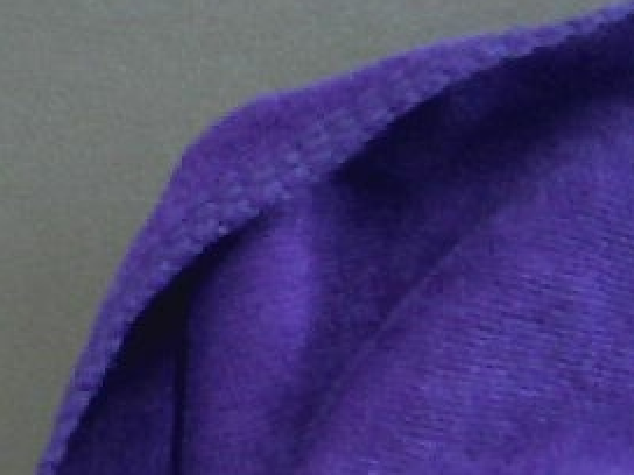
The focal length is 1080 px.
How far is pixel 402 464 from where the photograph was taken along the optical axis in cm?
14.4

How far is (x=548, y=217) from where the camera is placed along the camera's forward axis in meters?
0.154

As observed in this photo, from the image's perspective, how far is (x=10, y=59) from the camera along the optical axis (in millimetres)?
153

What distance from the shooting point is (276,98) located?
153 mm

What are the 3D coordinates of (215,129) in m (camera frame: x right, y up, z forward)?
(-0.014, 0.015, 0.154)

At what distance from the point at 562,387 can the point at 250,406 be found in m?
0.044

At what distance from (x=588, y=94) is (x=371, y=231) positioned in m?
0.036

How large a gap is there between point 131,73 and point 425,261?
5.0 centimetres

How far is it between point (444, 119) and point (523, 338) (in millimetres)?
32

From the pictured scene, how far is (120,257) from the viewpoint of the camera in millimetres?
154

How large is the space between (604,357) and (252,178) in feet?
0.183

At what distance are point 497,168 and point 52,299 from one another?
66 millimetres

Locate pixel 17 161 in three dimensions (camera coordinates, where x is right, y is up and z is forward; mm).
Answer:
(-43, 11, 153)

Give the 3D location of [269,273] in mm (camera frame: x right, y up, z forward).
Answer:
(-7, -5, 147)

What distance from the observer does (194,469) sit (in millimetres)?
146

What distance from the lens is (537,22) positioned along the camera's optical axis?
6.43 inches

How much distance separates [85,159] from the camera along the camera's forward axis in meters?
0.154

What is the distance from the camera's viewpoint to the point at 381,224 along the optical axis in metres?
0.154
